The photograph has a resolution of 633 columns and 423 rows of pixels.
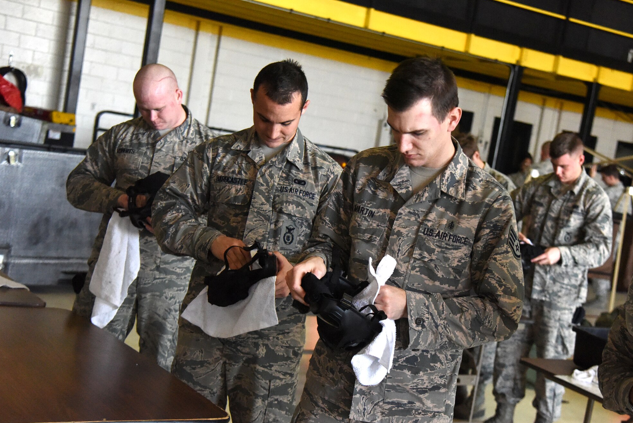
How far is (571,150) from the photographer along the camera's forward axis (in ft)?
12.3

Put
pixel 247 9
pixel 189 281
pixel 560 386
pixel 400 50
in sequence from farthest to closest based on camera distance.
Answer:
1. pixel 400 50
2. pixel 247 9
3. pixel 560 386
4. pixel 189 281

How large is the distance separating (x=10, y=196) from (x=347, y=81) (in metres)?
6.35

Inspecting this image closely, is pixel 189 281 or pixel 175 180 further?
pixel 189 281

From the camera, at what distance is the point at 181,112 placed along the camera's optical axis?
116 inches

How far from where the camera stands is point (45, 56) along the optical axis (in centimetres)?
773

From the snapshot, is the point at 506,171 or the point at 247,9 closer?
the point at 247,9

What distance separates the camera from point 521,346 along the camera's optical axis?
387cm

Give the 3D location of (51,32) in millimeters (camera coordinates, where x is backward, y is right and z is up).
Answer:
(-7710, -3356, 2266)

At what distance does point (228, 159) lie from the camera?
7.37ft

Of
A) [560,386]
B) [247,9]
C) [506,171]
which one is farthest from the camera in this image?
[506,171]

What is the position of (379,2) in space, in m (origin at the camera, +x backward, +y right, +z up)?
(-7.86, 0.82, 2.70)

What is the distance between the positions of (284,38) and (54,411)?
8621mm

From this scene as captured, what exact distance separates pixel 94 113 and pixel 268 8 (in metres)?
2.75

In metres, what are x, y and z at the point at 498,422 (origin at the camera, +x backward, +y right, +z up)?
(-3.75, 1.12, -1.30)

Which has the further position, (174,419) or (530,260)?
(530,260)

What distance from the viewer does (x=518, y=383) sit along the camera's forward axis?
381 cm

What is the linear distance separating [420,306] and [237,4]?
696 cm

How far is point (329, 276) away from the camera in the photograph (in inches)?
60.8

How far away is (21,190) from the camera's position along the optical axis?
16.3 feet

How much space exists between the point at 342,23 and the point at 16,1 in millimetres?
4017

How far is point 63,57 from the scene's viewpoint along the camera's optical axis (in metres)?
7.83

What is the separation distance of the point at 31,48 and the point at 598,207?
6.90 metres
